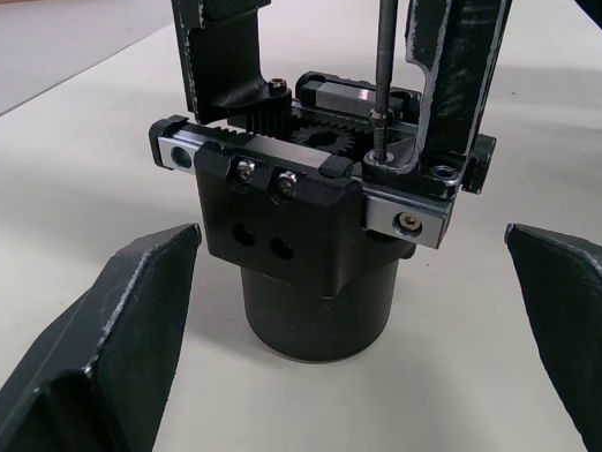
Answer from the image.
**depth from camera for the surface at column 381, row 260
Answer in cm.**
10.9cm.

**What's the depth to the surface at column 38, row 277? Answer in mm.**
157mm.

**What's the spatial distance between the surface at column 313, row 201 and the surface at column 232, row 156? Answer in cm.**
2.1cm.

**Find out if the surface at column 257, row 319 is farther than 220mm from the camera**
No.

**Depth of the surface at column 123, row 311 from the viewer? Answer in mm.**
65mm.

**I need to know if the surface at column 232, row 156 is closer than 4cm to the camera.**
No.

